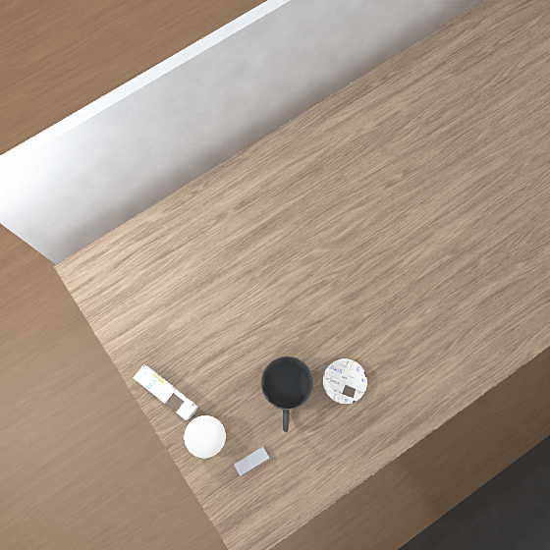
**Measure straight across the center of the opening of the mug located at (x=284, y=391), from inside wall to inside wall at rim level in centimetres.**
9.0

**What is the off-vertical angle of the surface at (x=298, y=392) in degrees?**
90

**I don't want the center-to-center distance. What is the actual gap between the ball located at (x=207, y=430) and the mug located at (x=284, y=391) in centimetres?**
9.1

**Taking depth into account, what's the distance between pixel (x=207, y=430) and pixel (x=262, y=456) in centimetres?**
12.1

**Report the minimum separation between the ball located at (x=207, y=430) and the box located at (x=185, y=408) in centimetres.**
0.8

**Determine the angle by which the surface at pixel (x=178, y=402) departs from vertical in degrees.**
90

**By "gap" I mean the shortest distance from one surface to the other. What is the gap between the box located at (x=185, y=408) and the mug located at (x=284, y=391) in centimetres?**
12.2

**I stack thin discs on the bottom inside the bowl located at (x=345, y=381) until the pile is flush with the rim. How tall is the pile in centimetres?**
1.6

